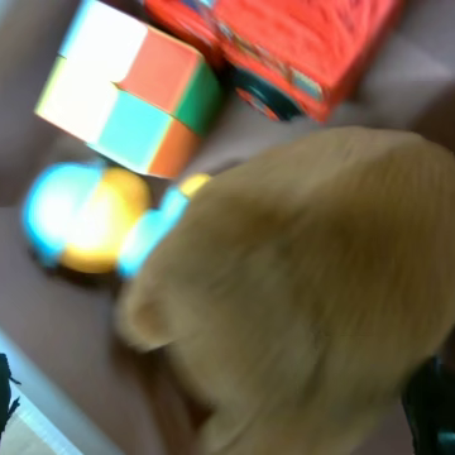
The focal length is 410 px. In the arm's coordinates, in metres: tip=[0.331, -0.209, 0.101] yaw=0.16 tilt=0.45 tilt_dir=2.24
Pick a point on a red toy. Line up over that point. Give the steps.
Red toy: pixel (293, 44)
Spot straight below the gripper: (205, 373)
Gap right in the picture ≈ 0.016 m
Gap up in the picture ≈ 0.090 m
Picture right, in the arm's axes = (cos(yaw), sin(yaw)) = (cos(0.16), sin(0.16)) = (0.987, 0.159)
Picture up, in the arm's axes = (-sin(yaw), cos(yaw)) = (-0.159, 0.987)
Move = gap right * picture right + gap up * picture up = 0.016 * (0.987, 0.159) + 0.090 * (-0.159, 0.987) = (0.001, 0.091) m
Goal = tip + move = (0.331, -0.209) + (0.001, 0.091) = (0.332, -0.118) m
Distance to move = sqrt(0.001^2 + 0.091^2) = 0.091 m
Lined up already (within 0.02 m)? 0.091 >= 0.02, so no
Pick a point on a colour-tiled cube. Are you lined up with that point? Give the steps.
Colour-tiled cube: pixel (130, 96)
Spot straight below the gripper: (205, 373)
Gap right in the picture ≈ -0.044 m
Gap up in the picture ≈ 0.080 m
Picture right, in the arm's axes = (cos(yaw), sin(yaw)) = (cos(0.16), sin(0.16)) = (0.987, 0.159)
Picture up, in the arm's axes = (-sin(yaw), cos(yaw)) = (-0.159, 0.987)
Move = gap right * picture right + gap up * picture up = -0.044 * (0.987, 0.159) + 0.080 * (-0.159, 0.987) = (-0.056, 0.072) m
Goal = tip + move = (0.331, -0.209) + (-0.056, 0.072) = (0.275, -0.137) m
Distance to move = sqrt((-0.056)^2 + 0.072^2) = 0.091 m
Lined up (within 0.02 m)? 0.091 >= 0.02, so no
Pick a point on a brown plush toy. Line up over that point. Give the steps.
Brown plush toy: pixel (297, 292)
Spot straight below the gripper: (205, 373)
Gap right in the picture ≈ 0.021 m
Gap up in the picture ≈ 0.021 m
Picture right, in the arm's axes = (cos(yaw), sin(yaw)) = (cos(0.16), sin(0.16)) = (0.987, 0.159)
Picture up, in the arm's axes = (-sin(yaw), cos(yaw)) = (-0.159, 0.987)
Move = gap right * picture right + gap up * picture up = 0.021 * (0.987, 0.159) + 0.021 * (-0.159, 0.987) = (0.017, 0.024) m
Goal = tip + move = (0.331, -0.209) + (0.017, 0.024) = (0.348, -0.185) m
Distance to move = sqrt(0.017^2 + 0.024^2) = 0.029 m
Lined up already (within 0.02 m)? 0.029 >= 0.02, so no
